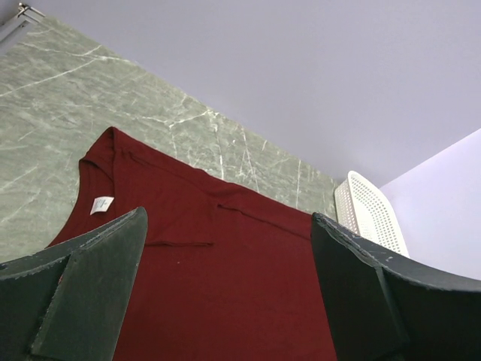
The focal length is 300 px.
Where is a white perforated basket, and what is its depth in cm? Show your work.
Location: (364, 210)
Edge pixels: (336, 188), (403, 238)
Size in the image = √((403 − 336)² + (238 − 188)²) = 84 px
Actual size ≈ 26.9 cm
Depth = focal length × actual size ÷ size in the image = 300 × 26.9 ÷ 84 = 96.1 cm
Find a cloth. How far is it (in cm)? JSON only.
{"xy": [226, 289], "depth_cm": 52.8}
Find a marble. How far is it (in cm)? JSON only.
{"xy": [68, 89], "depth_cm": 55.8}
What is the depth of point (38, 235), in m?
0.395
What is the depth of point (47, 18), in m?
0.629
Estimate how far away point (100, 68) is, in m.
0.643
